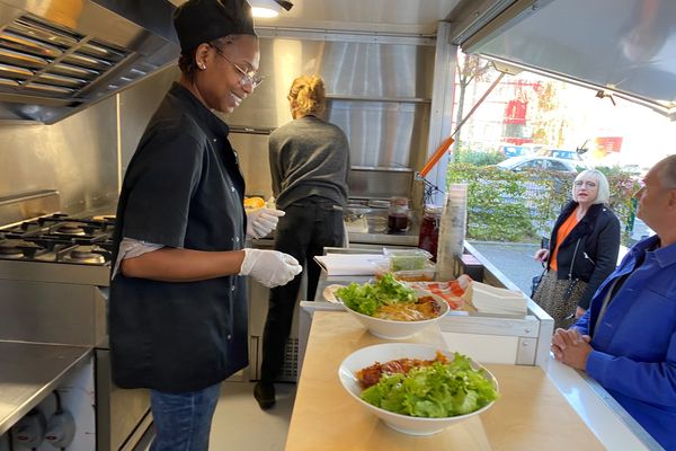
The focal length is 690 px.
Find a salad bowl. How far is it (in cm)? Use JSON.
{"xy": [396, 354], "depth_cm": 134.9}
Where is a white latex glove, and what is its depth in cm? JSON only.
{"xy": [269, 266], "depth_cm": 168.0}
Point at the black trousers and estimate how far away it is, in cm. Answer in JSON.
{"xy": [303, 247], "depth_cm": 299.5}
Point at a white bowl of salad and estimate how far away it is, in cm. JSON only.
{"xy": [417, 386], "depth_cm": 116.6}
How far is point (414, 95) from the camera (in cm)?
378.4
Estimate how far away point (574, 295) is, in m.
3.17
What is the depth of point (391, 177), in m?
3.95
